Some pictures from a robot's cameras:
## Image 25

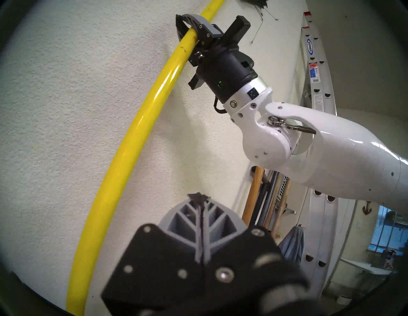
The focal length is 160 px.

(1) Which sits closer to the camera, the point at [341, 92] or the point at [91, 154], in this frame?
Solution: The point at [91, 154], by the look of it.
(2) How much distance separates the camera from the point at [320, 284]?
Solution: Roughly 0.522m.
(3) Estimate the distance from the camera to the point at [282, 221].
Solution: I'd say 2.506m.
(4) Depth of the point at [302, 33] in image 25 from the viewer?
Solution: It's roughly 1.056m from the lens.
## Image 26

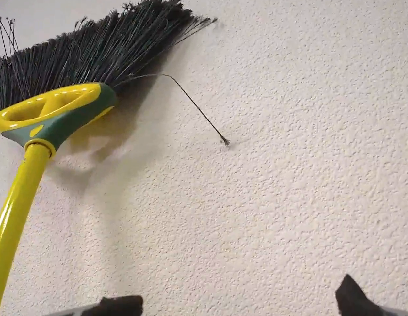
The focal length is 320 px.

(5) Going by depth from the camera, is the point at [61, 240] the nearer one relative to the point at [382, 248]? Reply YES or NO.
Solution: NO
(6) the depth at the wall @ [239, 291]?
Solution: Its depth is about 0.248m.
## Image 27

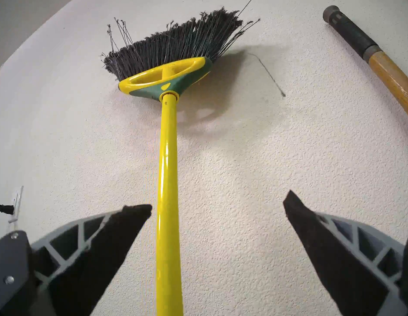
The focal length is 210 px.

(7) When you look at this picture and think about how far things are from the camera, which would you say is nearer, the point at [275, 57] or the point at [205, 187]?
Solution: The point at [205, 187], I think.
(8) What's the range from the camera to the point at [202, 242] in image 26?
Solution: Its depth is about 0.284m.
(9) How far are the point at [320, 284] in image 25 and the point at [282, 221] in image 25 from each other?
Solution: ~2.218m
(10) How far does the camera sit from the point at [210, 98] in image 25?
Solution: I'd say 0.396m.
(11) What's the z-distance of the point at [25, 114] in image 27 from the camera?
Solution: Its depth is about 0.872m.
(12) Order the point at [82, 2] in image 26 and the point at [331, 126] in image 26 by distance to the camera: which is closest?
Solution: Should be the point at [331, 126] in image 26.
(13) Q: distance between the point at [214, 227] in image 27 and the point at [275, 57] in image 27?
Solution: They're about 0.369m apart.
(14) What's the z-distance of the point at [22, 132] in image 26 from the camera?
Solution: The depth is 0.362m.
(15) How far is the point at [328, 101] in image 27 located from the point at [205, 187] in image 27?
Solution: Around 0.265m.
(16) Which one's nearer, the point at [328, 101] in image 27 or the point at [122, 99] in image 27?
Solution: It's the point at [328, 101] in image 27.
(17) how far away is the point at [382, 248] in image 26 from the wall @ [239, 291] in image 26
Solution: ~0.119m
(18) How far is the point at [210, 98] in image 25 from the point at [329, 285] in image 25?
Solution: approx 2.583m
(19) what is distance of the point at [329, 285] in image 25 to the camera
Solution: About 1.428m.
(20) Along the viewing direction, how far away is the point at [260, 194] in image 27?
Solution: It's roughly 0.331m from the lens.
